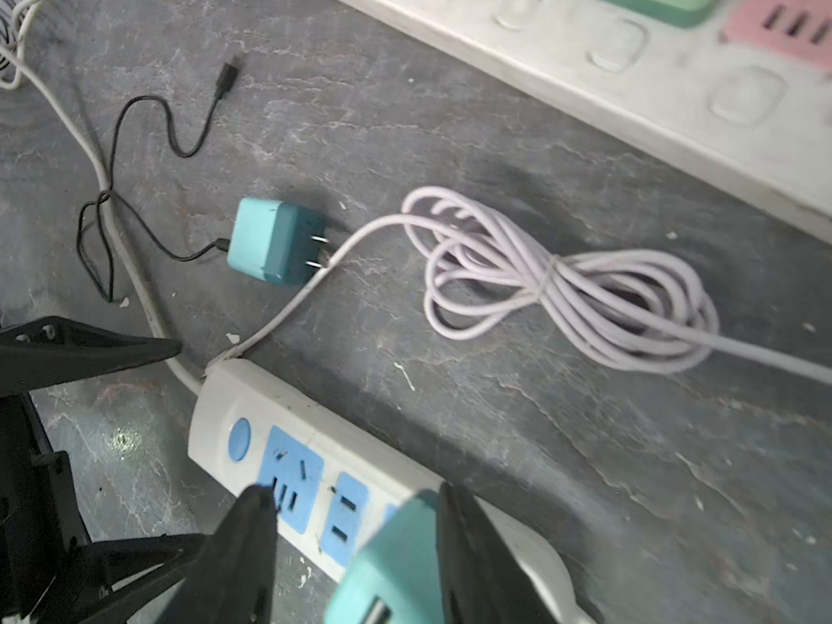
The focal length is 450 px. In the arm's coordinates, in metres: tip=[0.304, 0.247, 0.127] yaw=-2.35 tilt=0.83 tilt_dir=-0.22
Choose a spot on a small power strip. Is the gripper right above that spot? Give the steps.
Small power strip: pixel (267, 437)
Going straight down, the gripper lands at: (483, 423)
Offset right in the image: about -0.099 m
Offset up in the image: about -0.009 m
Image right, in the arm's axes = (cos(yaw), sin(yaw)) = (cos(-2.35), sin(-2.35)) = (-0.703, -0.711)
Image up, in the arm's axes = (-sin(yaw), cos(yaw)) = (0.711, -0.703)
Move = offset right * image right + offset up * image up = -0.099 * (-0.703, -0.711) + (-0.009) * (0.711, -0.703) = (0.063, 0.077) m
Target = tip + move = (0.304, 0.247) + (0.063, 0.077) = (0.367, 0.324) m
Distance to move = sqrt(0.063^2 + 0.077^2) = 0.099 m
Lined up (within 0.02 m)? 0.099 >= 0.02, so no
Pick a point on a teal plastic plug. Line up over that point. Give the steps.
Teal plastic plug: pixel (275, 245)
Going straight down, the gripper lands at: (483, 423)
Offset right in the image: about -0.096 m
Offset up in the image: about 0.080 m
Image right, in the arm's axes = (cos(yaw), sin(yaw)) = (cos(-2.35), sin(-2.35)) = (-0.703, -0.711)
Image up, in the arm's axes = (-sin(yaw), cos(yaw)) = (0.711, -0.703)
Move = offset right * image right + offset up * image up = -0.096 * (-0.703, -0.711) + 0.080 * (0.711, -0.703) = (0.124, 0.012) m
Target = tip + move = (0.304, 0.247) + (0.124, 0.012) = (0.428, 0.259) m
Distance to move = sqrt(0.124^2 + 0.012^2) = 0.125 m
Lined up to begin with (within 0.02 m)? 0.125 >= 0.02, so no
